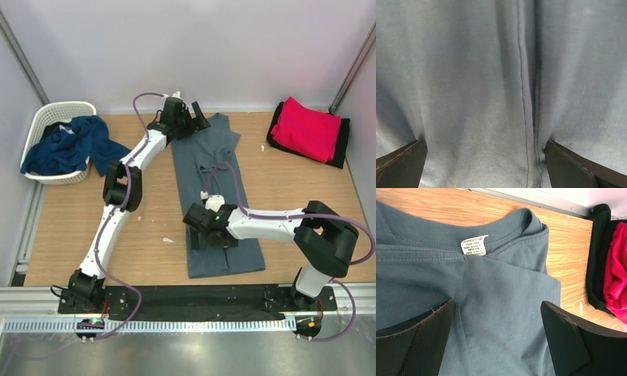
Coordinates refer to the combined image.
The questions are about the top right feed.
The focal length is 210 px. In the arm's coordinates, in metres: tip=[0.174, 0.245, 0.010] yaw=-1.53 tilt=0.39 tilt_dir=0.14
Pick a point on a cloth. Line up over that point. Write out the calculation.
Cloth: at (475, 100)
Going straight down, the gripper lands at: (483, 147)
Error right in the picture ≈ -0.005 m
Error up in the picture ≈ 0.035 m
Picture right, in the arm's axes = (cos(yaw), sin(yaw)) = (cos(-1.53), sin(-1.53)) = (0.041, -0.999)
Picture up, in the arm's axes = (-sin(yaw), cos(yaw)) = (0.999, 0.041)
Move = error right × picture right + error up × picture up = -0.005 × (0.041, -0.999) + 0.035 × (0.999, 0.041) = (0.035, 0.006) m
Goal = tip + move = (0.174, 0.245) + (0.035, 0.006) = (0.209, 0.251) m
Length of the move = √(0.035² + 0.006²) = 0.036 m
Lined up already (within 0.02 m)? 0.036 ≥ 0.02, so no
